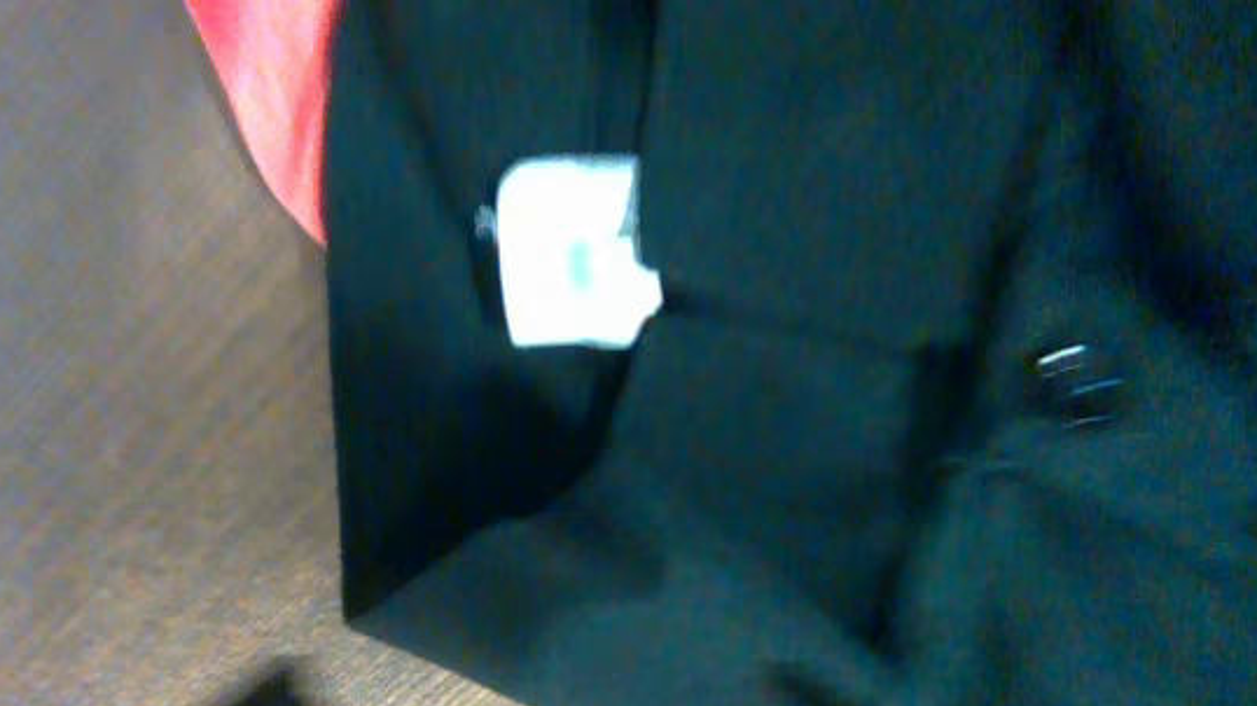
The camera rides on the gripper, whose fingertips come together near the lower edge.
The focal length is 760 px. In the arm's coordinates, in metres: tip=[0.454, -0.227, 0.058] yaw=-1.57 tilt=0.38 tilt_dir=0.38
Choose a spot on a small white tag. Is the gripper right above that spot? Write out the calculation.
Small white tag: at (573, 281)
Where the gripper would land: (567, 591)
Error right in the picture ≈ 0.000 m
Error up in the picture ≈ 0.056 m
Picture right, in the arm's axes = (cos(yaw), sin(yaw)) = (cos(-1.57), sin(-1.57)) = (0.001, -1.000)
Picture up, in the arm's axes = (-sin(yaw), cos(yaw)) = (1.000, 0.001)
Move = error right × picture right + error up × picture up = 0.000 × (0.001, -1.000) + 0.056 × (1.000, 0.001) = (0.056, 0.000) m
New position = tip + move = (0.454, -0.227) + (0.056, 0.000) = (0.510, -0.227) m
Length of the move = √(0.056² + 0.000²) = 0.056 m
Lined up (within 0.02 m)? 0.056 ≥ 0.02, so no
